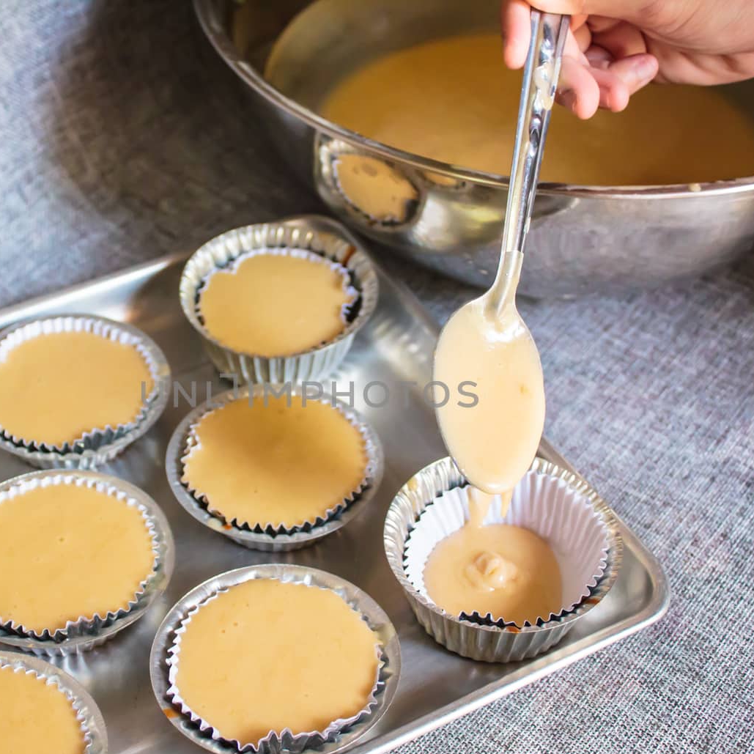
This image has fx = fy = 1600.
The picture puts the foil cupcake liner located at x=283, y=740 at a depth of forty-eight centimetres.
